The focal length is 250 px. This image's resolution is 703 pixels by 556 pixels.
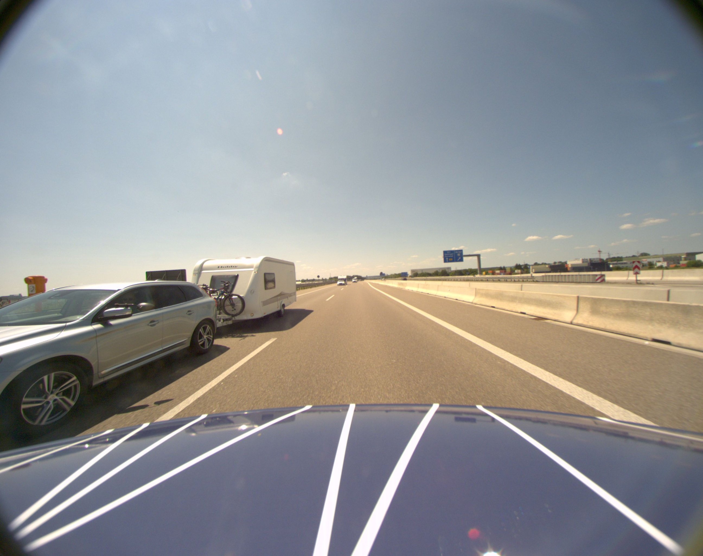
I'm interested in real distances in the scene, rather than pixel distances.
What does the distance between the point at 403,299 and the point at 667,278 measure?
102 feet

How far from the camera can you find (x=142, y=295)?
14.1 ft

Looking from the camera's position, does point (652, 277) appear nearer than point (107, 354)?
No

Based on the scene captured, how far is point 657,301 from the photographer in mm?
7050

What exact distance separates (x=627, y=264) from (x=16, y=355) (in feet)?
115

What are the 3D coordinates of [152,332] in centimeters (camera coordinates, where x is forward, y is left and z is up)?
(410, 333, -86)

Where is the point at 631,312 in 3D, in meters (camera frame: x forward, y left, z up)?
(5.58, -6.30, -0.71)

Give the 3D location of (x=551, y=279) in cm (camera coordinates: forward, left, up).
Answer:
(3164, -2544, 16)

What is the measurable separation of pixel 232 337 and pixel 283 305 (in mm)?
3342

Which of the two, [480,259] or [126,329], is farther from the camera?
[480,259]

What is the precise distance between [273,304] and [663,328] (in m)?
10.4

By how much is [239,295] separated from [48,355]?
5.21 meters

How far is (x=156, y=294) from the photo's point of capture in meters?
4.56

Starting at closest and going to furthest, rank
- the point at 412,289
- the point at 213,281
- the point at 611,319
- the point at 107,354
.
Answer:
the point at 107,354 < the point at 611,319 < the point at 213,281 < the point at 412,289

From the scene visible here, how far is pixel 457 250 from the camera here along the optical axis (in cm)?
7844

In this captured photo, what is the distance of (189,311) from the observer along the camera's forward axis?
202 inches

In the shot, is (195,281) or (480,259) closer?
(195,281)

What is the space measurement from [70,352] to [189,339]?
2097 millimetres

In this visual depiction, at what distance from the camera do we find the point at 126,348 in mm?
3581

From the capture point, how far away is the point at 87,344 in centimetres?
314

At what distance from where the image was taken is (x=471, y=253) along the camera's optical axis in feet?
258

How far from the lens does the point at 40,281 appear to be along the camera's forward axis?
8001mm

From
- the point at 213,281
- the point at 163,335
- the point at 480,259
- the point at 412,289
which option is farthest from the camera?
the point at 480,259
